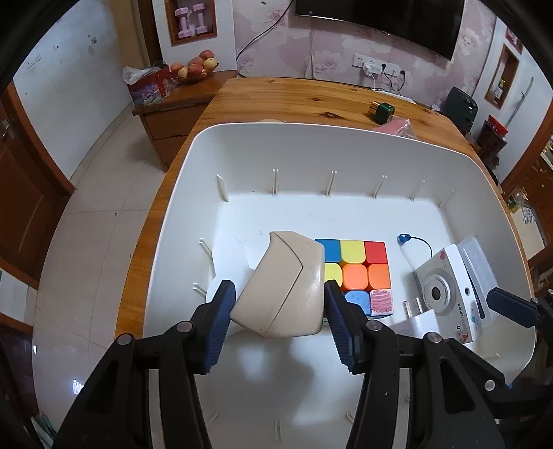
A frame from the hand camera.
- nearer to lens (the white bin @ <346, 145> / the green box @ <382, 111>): The white bin
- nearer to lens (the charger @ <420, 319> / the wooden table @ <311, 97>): The charger
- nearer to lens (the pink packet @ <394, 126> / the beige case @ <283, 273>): The beige case
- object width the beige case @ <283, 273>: 4.0 cm
